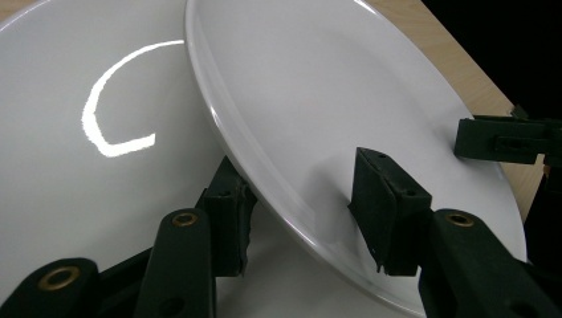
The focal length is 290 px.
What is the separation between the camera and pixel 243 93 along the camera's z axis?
11.3 cm

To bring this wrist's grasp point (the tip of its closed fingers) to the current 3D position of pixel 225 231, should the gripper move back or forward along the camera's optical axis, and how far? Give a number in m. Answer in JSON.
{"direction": "back", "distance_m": 0.039}

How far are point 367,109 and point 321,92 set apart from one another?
34 millimetres

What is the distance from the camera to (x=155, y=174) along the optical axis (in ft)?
0.38

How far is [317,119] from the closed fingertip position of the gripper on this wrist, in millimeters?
39

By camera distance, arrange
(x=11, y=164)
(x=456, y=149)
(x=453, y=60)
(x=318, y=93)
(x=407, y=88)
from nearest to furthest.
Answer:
(x=11, y=164) → (x=318, y=93) → (x=456, y=149) → (x=407, y=88) → (x=453, y=60)

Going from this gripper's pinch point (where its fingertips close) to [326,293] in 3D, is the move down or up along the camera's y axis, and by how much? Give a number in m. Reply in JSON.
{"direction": "down", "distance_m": 0.053}

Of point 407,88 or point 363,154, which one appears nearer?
point 363,154

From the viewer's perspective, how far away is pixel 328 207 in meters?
0.10

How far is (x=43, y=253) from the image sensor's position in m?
0.09

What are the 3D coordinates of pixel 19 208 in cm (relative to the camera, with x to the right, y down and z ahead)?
(-8.0, 1.5, 8.7)

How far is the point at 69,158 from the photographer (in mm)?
102

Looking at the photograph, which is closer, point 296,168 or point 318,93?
point 296,168

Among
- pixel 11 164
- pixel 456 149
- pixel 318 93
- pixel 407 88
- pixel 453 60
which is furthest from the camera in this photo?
pixel 453 60

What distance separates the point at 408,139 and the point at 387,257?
0.12 m

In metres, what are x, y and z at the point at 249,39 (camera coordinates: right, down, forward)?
(-0.015, -0.057, 0.136)

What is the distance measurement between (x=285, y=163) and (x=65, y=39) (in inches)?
3.85

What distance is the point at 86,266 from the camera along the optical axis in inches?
2.30

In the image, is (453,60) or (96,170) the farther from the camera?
(453,60)

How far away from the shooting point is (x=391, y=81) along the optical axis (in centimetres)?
20.4

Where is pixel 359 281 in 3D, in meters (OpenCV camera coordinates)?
(0.022, 0.035, 0.082)

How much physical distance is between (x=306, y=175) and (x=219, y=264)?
4.7cm

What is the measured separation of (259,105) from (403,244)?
0.241ft

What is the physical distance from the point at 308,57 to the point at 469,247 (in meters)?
0.14

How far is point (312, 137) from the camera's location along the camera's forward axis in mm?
129

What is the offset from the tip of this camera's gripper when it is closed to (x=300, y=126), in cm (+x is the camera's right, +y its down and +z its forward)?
(-0.1, -2.2, 1.5)

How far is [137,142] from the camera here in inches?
4.66
